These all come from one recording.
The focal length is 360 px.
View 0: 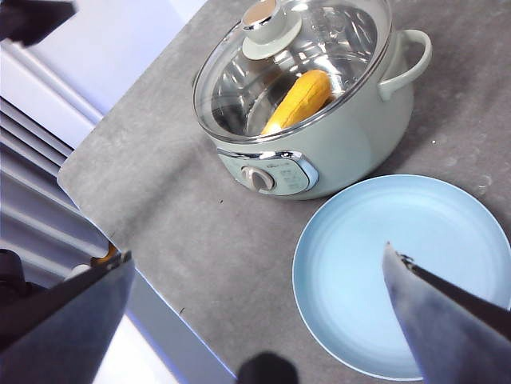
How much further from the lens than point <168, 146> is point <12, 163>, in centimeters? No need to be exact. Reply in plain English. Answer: Looks like 65 cm.
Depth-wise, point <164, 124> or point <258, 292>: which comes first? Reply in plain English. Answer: Point <258, 292> is closer.
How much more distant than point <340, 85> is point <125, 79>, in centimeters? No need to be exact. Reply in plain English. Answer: Just about 98 cm.
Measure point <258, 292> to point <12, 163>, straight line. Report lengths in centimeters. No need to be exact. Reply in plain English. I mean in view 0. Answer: Roughly 129 cm in a straight line.
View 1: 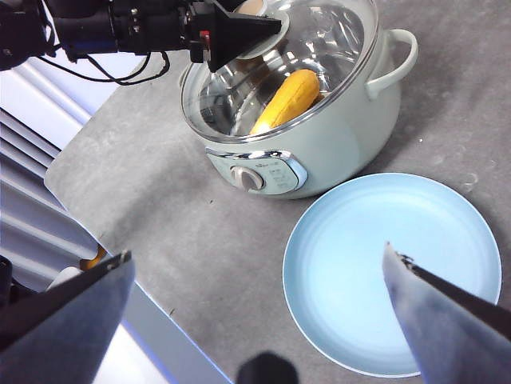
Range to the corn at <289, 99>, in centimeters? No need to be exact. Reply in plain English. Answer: Roughly 43 cm from the viewpoint.
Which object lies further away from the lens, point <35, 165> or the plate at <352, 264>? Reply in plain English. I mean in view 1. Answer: Point <35, 165> lies farther out.
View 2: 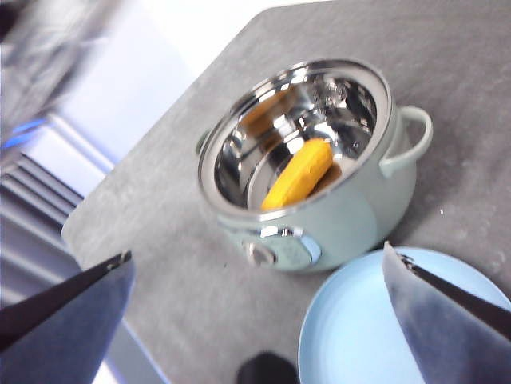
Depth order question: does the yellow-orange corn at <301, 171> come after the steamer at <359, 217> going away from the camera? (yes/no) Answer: Yes
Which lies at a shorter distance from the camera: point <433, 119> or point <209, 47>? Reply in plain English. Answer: I'd say point <433, 119>.
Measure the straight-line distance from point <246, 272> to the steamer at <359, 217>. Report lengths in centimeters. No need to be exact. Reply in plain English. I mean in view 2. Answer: Roughly 19 cm in a straight line.
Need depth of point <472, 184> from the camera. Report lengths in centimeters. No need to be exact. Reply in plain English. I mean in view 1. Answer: Point <472, 184> sits about 37 cm away.
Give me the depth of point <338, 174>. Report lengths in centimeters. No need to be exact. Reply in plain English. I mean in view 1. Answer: Depth: 40 cm.
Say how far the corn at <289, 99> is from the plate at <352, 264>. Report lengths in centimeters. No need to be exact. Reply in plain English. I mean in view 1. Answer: Somewhere around 20 cm.
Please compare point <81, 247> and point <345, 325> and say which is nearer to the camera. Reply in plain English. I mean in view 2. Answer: It looks like point <345, 325> is nearer.
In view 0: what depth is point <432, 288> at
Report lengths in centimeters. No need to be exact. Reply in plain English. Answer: Its depth is about 8 cm.
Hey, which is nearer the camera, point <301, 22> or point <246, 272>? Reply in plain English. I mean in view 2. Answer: Point <246, 272>, it seems.
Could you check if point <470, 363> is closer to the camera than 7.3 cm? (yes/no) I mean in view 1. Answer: Yes
